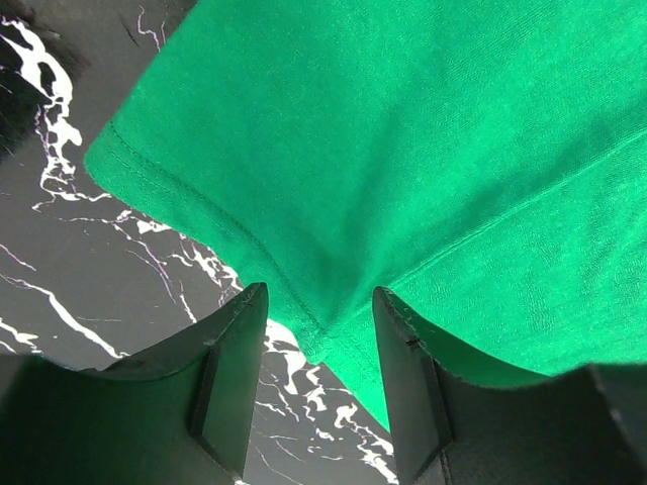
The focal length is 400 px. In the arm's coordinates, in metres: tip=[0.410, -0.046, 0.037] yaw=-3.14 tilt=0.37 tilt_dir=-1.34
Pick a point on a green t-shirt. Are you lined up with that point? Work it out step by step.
Green t-shirt: at (404, 153)
Where the gripper would land: (324, 269)
Gap right in the image ≈ 0.028 m
Gap up in the image ≈ 0.051 m
Image right, in the arm's axes = (cos(yaw), sin(yaw)) = (cos(-3.14), sin(-3.14)) = (-1.000, -0.002)
Image up, in the arm's axes = (-sin(yaw), cos(yaw)) = (0.002, -1.000)
Move = gap right × image right + gap up × image up = 0.028 × (-1.000, -0.002) + 0.051 × (0.002, -1.000) = (-0.028, -0.051) m
Target = tip + move = (0.410, -0.046) + (-0.028, -0.051) = (0.382, -0.097) m
Length of the move = √((-0.028)² + (-0.051)²) = 0.058 m
Lined up (within 0.02 m)? 0.058 ≥ 0.02, so no
